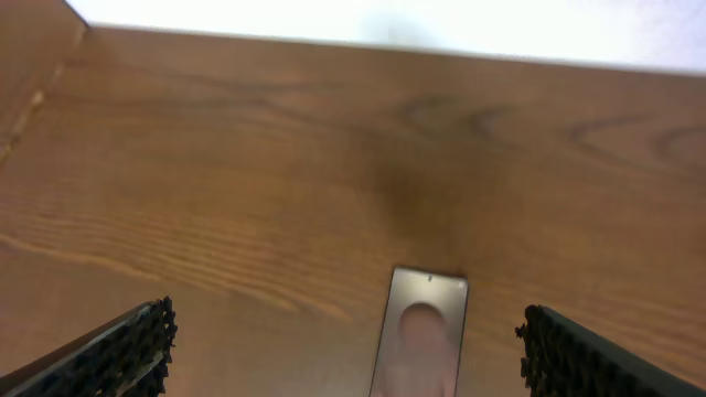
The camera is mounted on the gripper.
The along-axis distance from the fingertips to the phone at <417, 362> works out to 162 millimetres.
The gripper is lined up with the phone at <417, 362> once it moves 58 millimetres to the right and 212 millimetres down.
